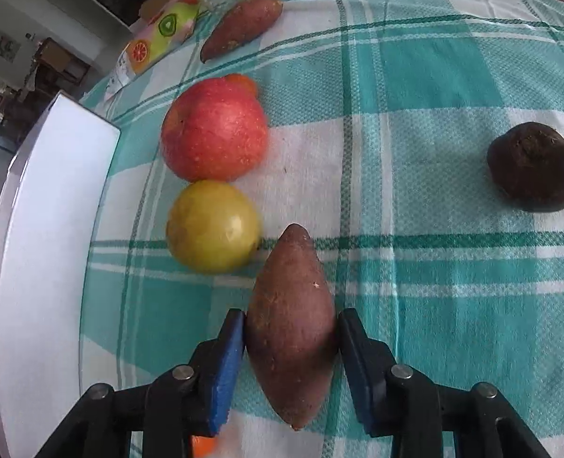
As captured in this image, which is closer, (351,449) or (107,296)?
(351,449)

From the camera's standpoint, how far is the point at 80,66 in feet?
9.47

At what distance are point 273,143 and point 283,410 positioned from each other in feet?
0.49

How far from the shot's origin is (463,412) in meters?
0.06

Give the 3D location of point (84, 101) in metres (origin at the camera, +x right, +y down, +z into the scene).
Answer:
(-0.436, -0.286, 0.486)

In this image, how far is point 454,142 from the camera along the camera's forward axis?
12.8cm

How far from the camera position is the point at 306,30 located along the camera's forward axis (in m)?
0.20

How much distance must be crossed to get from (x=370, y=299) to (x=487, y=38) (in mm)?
196

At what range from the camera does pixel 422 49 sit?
0.15 m

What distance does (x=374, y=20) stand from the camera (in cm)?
17.8

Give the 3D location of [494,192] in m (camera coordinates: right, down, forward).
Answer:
(0.101, -0.019, 0.111)

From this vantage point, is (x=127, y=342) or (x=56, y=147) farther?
(x=56, y=147)

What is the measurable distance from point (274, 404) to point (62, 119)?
1.065ft

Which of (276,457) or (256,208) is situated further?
(256,208)

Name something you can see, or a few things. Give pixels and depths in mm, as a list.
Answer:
- red apple (214, 134): 141 mm
- green-yellow fruit (213, 233): 133 mm
- sweet potato (290, 329): 102 mm

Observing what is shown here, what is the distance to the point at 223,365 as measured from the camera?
8.1cm

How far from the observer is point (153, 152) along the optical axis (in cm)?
24.9

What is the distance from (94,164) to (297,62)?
9.37 inches
